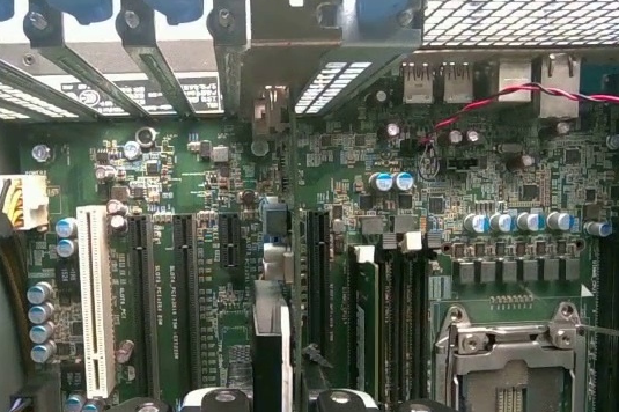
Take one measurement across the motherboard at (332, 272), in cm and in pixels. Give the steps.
Real span: about 27.0 cm
Edges: (31, 287), (598, 260)
Span in pixels = sqrt((598 - 31)^2 + (287 - 260)^2) = 568 px
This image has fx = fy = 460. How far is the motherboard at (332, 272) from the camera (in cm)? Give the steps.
Depth = focal length * real span / span in pixels = 460 * 27.0 / 568 = 21.9 cm
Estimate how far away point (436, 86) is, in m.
0.198
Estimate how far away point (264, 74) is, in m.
0.126
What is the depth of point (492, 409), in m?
0.222
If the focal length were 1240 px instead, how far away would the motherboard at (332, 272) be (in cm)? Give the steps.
Depth = focal length * real span / span in pixels = 1240 * 27.0 / 568 = 58.9 cm
